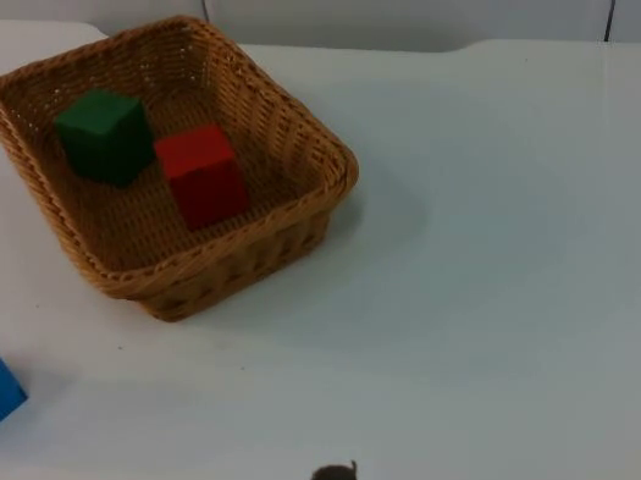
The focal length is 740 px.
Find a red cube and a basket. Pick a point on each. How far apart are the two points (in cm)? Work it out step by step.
Red cube: at (202, 174), depth ≈ 52.3 cm
Basket: at (231, 263), depth ≈ 49.1 cm
Gap across the image ≈ 7.0 cm
Depth gap = 52.3 − 49.1 = 3.2 cm
Straight-line distance = √(gap across the image² + depth gap²) = √(7.0² + 3.2²) = 7.7 cm
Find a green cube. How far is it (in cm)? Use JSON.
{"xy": [103, 134], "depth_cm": 55.2}
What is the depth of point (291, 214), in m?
0.479
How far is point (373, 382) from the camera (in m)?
0.472
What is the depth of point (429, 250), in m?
0.545
